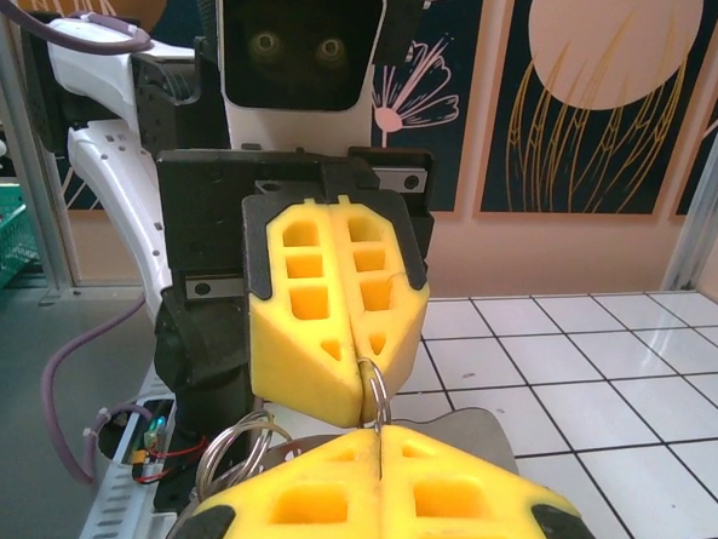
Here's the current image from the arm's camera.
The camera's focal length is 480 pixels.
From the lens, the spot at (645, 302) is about 739 mm away.
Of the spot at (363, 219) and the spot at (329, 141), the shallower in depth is the spot at (363, 219).
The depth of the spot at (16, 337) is 582 mm.
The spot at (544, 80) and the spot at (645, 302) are 377 mm apart.
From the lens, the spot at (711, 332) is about 664 mm away.
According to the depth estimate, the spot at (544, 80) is 679 mm from the camera.
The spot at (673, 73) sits 696 mm from the camera.
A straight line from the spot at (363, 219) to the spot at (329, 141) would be 43 mm long.
